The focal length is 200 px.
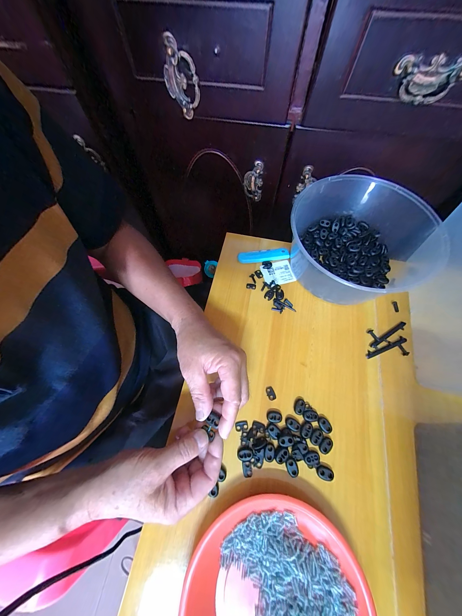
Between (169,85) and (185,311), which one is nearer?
(185,311)

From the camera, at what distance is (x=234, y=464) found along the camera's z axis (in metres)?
0.273

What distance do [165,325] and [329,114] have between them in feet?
1.449

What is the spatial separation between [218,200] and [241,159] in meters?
0.138

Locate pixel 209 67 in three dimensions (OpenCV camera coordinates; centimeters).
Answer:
(-3.1, -34.3, 29.2)

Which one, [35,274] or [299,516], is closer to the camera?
[35,274]

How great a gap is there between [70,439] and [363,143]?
642 mm

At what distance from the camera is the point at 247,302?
1.212 ft

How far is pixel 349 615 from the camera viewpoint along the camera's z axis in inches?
8.38

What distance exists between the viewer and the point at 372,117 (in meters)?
0.313

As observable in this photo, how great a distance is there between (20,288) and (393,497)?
0.510 meters

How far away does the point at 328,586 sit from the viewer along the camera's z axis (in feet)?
0.732

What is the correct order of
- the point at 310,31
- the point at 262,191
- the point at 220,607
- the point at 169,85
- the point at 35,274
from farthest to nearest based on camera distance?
the point at 262,191 → the point at 169,85 → the point at 310,31 → the point at 220,607 → the point at 35,274

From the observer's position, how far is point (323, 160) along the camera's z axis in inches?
15.24

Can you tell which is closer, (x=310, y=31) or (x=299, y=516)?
(x=299, y=516)

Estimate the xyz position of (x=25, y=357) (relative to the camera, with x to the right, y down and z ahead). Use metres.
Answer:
(-0.194, 0.046, 0.193)

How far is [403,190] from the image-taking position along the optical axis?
342mm

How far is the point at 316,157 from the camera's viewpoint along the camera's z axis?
385 millimetres

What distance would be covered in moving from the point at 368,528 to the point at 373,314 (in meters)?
0.290

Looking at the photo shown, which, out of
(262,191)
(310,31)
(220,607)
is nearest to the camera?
(220,607)

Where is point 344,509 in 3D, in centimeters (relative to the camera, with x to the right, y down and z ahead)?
(14.1, 25.1, 25.5)

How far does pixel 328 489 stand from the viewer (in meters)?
0.264

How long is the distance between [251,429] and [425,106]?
0.512m
